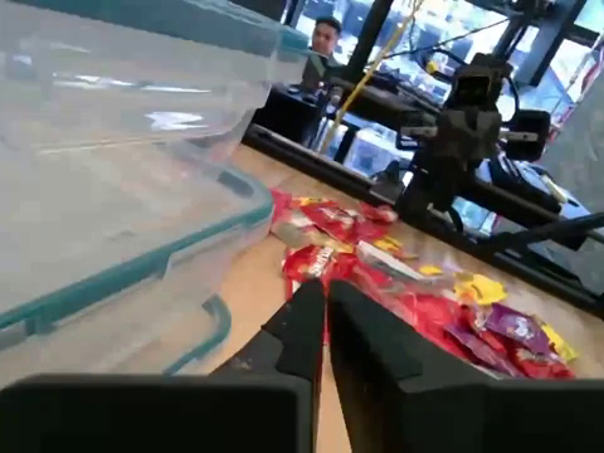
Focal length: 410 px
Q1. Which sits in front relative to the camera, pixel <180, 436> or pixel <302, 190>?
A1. Pixel <180, 436>.

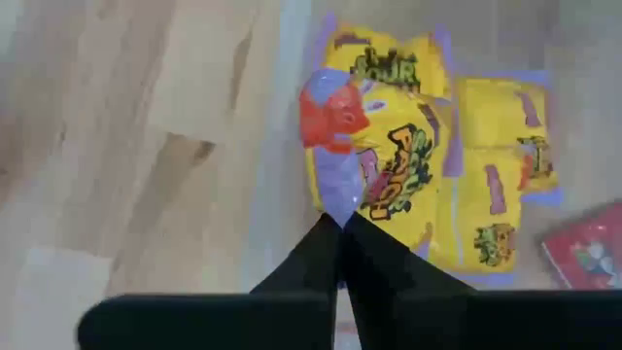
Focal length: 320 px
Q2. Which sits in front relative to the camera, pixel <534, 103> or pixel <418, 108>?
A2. Pixel <418, 108>.

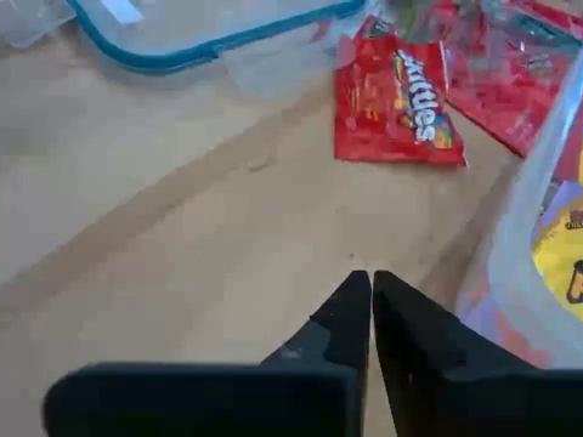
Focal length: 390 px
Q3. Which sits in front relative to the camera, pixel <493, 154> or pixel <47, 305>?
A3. Pixel <47, 305>.

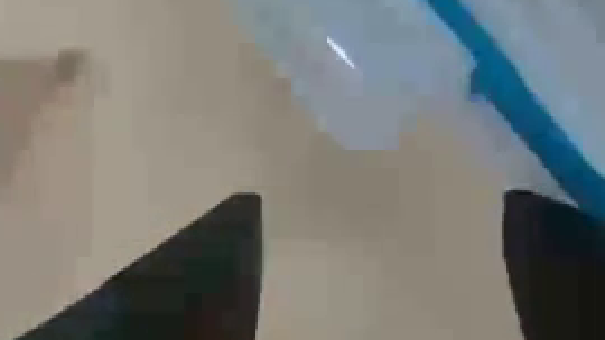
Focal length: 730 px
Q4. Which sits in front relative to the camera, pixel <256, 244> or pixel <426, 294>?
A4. Pixel <256, 244>.

